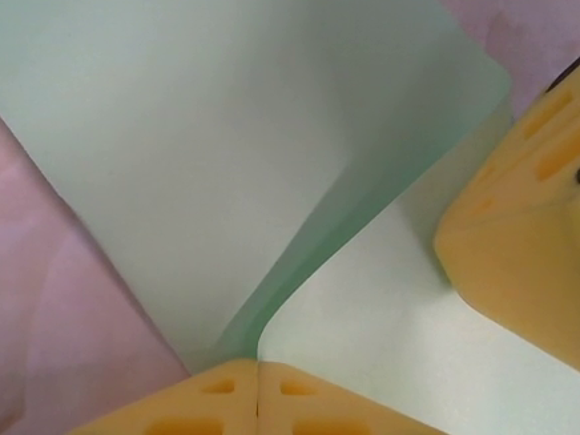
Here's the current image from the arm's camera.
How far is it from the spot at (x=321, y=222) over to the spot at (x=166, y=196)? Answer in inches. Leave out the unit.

1.2

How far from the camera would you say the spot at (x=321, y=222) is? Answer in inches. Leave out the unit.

4.2

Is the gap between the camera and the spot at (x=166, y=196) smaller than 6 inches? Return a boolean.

True

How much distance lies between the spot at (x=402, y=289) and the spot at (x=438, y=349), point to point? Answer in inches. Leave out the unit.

0.6

